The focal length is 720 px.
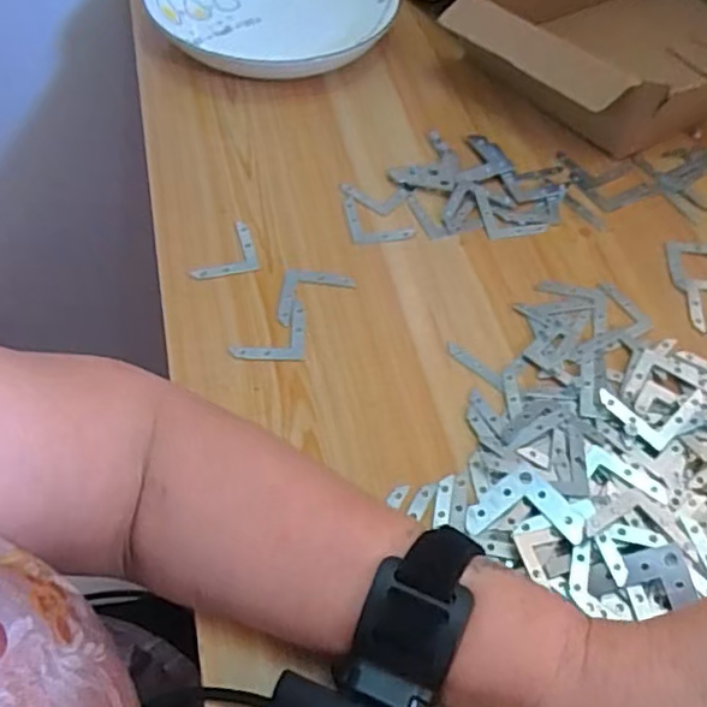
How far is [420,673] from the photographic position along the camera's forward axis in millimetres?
255

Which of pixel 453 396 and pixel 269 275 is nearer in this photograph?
pixel 453 396

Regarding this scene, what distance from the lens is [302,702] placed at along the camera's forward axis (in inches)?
10.66

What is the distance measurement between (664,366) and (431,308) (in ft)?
0.451

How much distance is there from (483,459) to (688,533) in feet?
0.332

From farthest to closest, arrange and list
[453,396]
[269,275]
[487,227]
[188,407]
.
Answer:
[487,227], [269,275], [453,396], [188,407]

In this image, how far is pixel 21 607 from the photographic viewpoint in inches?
7.52

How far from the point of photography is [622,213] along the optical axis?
19.87 inches

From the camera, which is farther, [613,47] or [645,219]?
[613,47]

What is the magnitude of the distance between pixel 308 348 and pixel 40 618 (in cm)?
23.6

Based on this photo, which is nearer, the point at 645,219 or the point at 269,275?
the point at 269,275

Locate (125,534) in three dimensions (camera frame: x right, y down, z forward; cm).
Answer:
(-9.3, 7.4, 29.4)

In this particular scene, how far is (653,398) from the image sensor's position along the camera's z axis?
390 millimetres

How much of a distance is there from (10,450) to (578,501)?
25.2 centimetres

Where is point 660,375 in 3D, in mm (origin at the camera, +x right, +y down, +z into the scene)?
(174, 13, 408)

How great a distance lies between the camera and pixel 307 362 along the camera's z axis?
40.4 centimetres

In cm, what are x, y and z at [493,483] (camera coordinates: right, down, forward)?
(7.0, 6.5, 35.9)

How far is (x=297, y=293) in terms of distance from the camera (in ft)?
1.414

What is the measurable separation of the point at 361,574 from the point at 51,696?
4.48 inches

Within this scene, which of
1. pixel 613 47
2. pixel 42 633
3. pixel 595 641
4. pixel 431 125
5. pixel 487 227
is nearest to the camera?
pixel 42 633

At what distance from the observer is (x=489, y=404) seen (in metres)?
0.392

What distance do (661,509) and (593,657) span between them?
13.4 centimetres

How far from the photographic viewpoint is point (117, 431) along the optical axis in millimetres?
277
